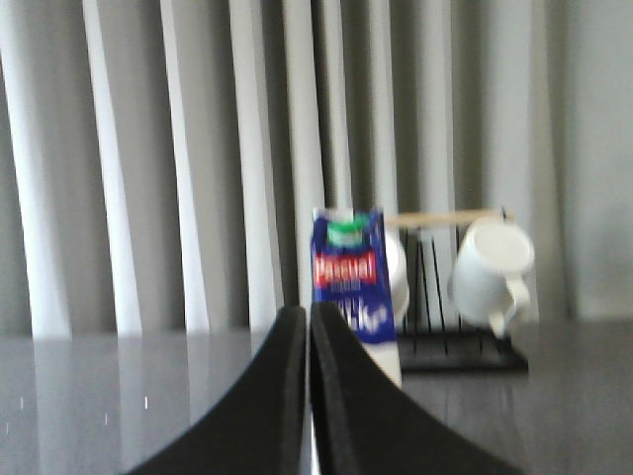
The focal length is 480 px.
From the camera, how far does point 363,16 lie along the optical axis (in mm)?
725

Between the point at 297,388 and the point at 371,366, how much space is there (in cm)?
1.3

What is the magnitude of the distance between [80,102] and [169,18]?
0.211 meters

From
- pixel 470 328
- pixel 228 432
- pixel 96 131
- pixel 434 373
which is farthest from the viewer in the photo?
pixel 96 131

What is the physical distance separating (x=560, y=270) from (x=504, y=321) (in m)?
0.325

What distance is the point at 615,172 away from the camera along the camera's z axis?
757 millimetres

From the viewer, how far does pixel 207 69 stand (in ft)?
2.555

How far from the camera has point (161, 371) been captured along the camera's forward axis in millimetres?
629

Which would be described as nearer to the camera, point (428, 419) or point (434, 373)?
point (428, 419)

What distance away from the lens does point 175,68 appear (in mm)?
752

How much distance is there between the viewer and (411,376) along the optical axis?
56.6 cm

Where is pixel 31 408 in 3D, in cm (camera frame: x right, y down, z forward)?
(-31.8, 21.4, 54.2)

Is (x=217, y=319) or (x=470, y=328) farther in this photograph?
(x=217, y=319)

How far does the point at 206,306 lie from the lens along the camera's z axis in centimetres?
77.9

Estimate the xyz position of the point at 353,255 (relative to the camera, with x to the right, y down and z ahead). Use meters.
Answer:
(0.028, 0.031, 0.372)

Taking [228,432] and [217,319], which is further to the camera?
[217,319]

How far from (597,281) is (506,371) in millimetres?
324

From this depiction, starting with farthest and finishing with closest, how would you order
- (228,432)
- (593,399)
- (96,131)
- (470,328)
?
(96,131) → (470,328) → (593,399) → (228,432)

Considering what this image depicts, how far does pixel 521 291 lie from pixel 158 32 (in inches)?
26.41

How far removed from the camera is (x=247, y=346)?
27.93 inches

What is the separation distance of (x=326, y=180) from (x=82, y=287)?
17.87 inches

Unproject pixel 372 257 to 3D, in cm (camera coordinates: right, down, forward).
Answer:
(4.2, 3.2, 37.1)

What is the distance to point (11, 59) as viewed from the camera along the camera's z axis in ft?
2.473
